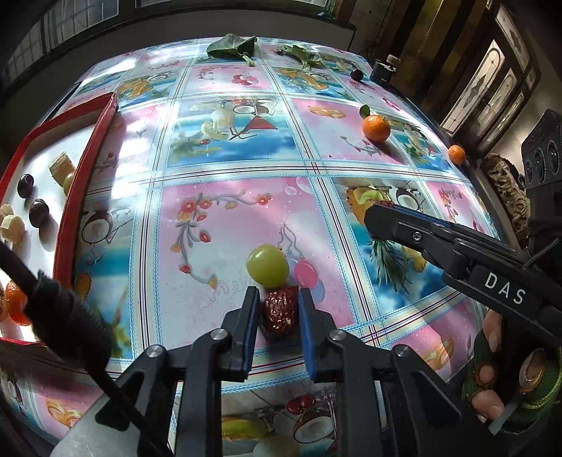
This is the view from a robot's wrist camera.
<question>For a viewer looking at a mirror reflection of this photo, which item sits on the right-hand side, the orange near (x=375, y=127) or the wrinkled red date?
Options: the wrinkled red date | the orange</question>
<answer>the wrinkled red date</answer>
<question>Does dragging the orange near (x=375, y=127) rightward take it away from the middle of the image?
Options: yes | no</question>
<answer>yes</answer>
<question>Suppose the picture is drawn on a screen starting at its top row. Which shows up first, the wrinkled red date or the orange near (x=375, y=127)?
Options: the orange | the wrinkled red date</question>
<answer>the orange</answer>
<question>A curtain is raised over the photo from its bottom edge. Which of the wrinkled red date or the orange near (x=375, y=127) gets covered first?
Options: the orange | the wrinkled red date</question>
<answer>the wrinkled red date</answer>
